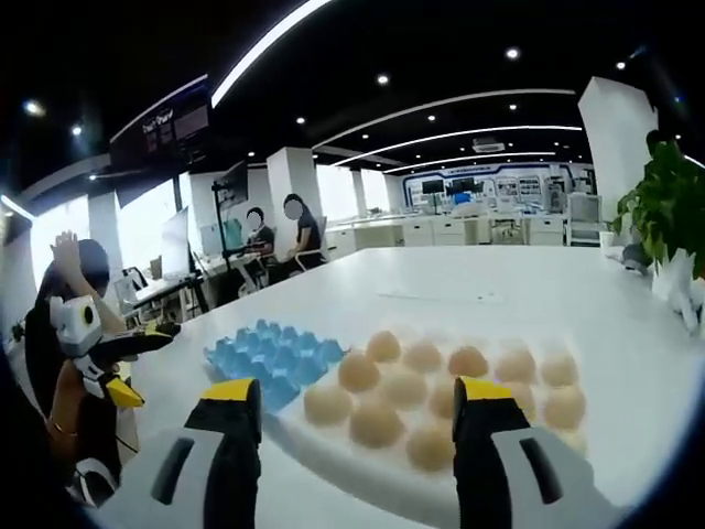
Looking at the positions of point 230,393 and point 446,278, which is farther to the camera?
point 446,278

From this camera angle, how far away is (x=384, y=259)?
0.955m

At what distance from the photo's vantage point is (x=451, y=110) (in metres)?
3.426

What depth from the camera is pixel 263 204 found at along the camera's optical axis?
16.914ft

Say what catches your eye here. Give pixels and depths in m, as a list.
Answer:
- eggs (378,423): 0.155 m
- white tray (331,457): 0.148 m

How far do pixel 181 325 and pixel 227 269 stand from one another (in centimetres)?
138.9

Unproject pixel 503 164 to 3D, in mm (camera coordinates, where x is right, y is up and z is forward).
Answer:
(4324, 3187, 5274)

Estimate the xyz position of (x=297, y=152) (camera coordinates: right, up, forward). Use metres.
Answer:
(-1.223, 2.536, 4.313)

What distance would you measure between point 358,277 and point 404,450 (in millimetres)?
640

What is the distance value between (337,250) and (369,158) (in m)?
3.564

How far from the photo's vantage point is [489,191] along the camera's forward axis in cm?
572.9

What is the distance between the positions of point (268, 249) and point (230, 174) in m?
1.154

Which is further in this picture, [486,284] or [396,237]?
[396,237]

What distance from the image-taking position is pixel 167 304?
1713 mm

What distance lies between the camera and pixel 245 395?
77 mm

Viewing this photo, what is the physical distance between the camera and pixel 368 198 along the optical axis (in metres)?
6.067

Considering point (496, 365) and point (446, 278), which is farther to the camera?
point (446, 278)

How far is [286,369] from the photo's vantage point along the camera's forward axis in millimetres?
261
